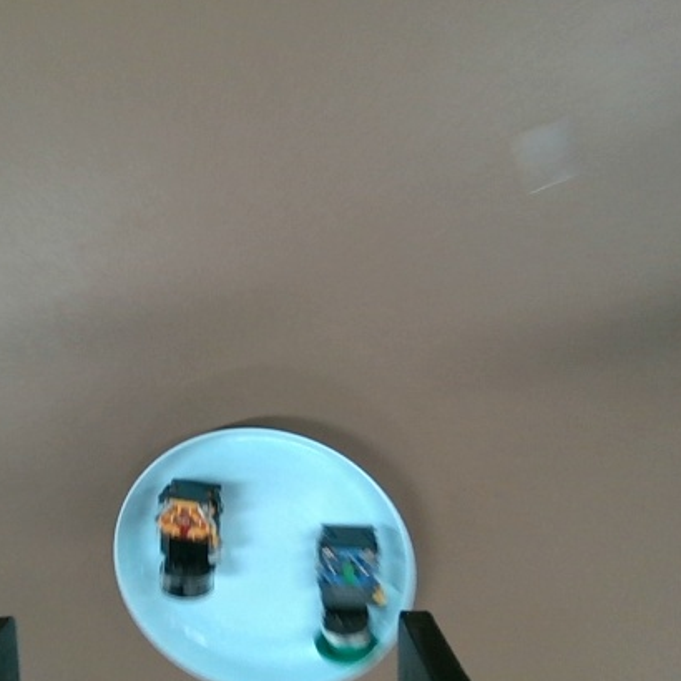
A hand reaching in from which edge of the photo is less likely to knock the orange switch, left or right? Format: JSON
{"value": "right"}
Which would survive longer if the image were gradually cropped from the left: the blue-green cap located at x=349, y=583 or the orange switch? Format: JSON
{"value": "the blue-green cap"}
